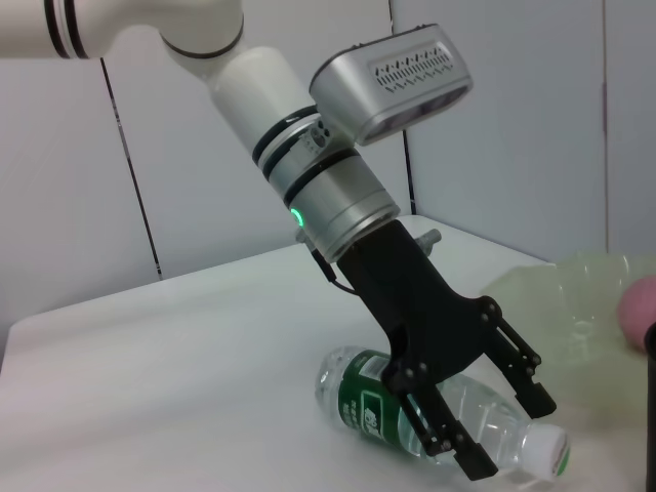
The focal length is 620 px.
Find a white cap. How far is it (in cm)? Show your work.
Pixel: (545, 450)
Edges: (523, 444), (568, 459)
Span in the image = √((568 - 523)² + (459 - 444)²) = 47 px
Real span ≈ 2.6 cm
Depth = focal length × real span / span in the image = 620 × 2.6 / 47 = 34.3 cm
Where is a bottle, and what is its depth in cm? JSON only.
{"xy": [352, 395], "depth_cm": 43.0}
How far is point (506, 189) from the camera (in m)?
0.761
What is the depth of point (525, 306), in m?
0.553
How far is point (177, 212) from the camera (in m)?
0.897
